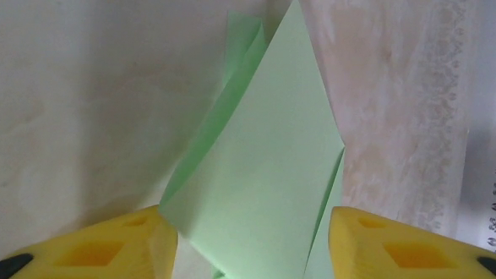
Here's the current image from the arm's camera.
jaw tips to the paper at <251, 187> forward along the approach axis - 2.2 centimetres.
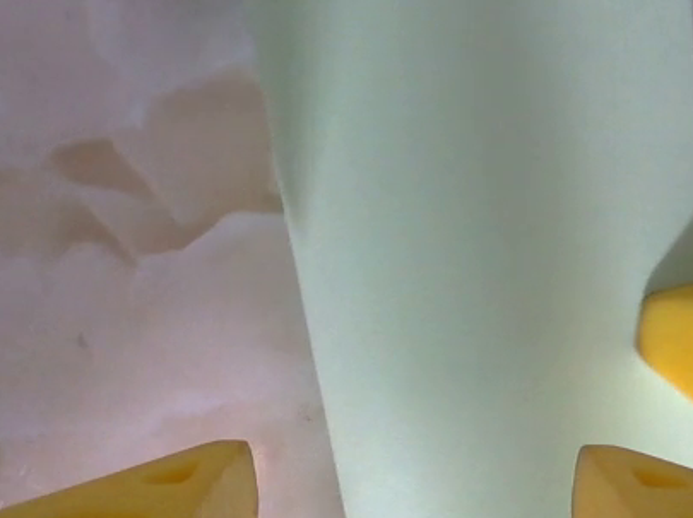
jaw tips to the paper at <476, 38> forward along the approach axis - 7.2 centimetres.
